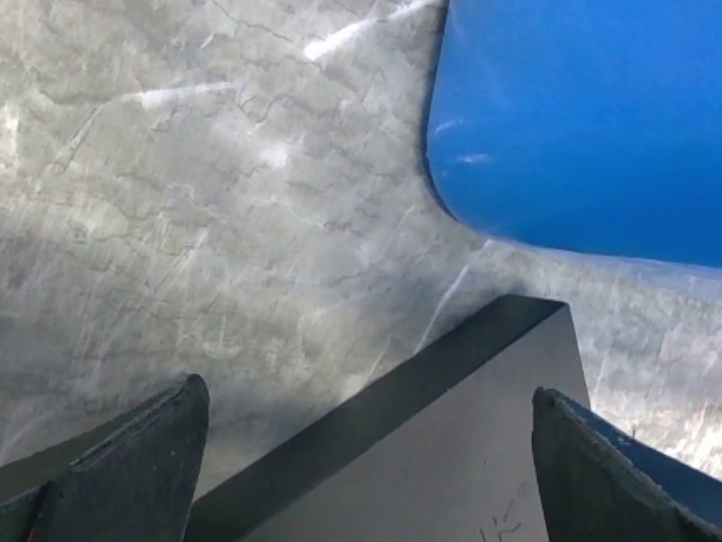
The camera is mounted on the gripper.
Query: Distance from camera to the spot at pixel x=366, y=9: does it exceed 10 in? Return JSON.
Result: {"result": false}
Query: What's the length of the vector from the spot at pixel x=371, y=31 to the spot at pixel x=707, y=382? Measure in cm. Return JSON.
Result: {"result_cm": 23.0}
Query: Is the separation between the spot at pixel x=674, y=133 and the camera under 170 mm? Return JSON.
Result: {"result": true}
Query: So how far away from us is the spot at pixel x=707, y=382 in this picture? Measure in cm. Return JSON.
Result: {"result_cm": 29.7}
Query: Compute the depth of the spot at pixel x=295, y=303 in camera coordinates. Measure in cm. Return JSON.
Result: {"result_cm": 17.0}
